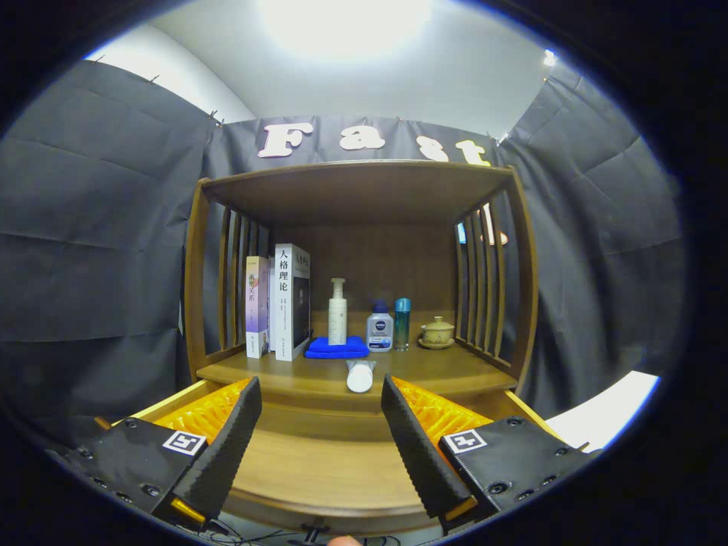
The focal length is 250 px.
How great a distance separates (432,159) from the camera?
123.5cm

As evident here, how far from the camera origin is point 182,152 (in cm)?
82.9

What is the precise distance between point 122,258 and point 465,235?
1.079m

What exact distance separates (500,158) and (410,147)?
66.8 centimetres

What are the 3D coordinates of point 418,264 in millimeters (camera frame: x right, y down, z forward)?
(154, -29, 683)

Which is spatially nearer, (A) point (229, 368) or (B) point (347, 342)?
(A) point (229, 368)

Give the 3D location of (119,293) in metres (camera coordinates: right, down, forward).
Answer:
(-0.802, 0.066, 0.520)

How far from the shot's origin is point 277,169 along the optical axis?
370 millimetres

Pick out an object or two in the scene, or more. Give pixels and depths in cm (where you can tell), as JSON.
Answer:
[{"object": "slim teal bottle", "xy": [402, 323], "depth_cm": 56.6}, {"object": "white pump bottle", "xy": [337, 312], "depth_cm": 55.7}, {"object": "folded blue cloth", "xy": [336, 349], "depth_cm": 49.0}, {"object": "wooden cabinet", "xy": [520, 303], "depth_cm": 33.9}, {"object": "drawer", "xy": [319, 471]}, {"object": "white tube", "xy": [359, 375], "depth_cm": 32.0}]

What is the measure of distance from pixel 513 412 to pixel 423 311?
42.0 centimetres

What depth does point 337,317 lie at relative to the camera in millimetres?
555

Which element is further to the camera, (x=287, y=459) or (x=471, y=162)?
(x=471, y=162)

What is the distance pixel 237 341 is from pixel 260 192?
1.186 feet

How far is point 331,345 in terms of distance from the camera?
0.500 metres

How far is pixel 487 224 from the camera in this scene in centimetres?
50.7

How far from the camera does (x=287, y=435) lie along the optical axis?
0.313 m

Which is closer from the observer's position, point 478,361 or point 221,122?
point 478,361

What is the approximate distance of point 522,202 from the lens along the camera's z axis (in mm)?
331
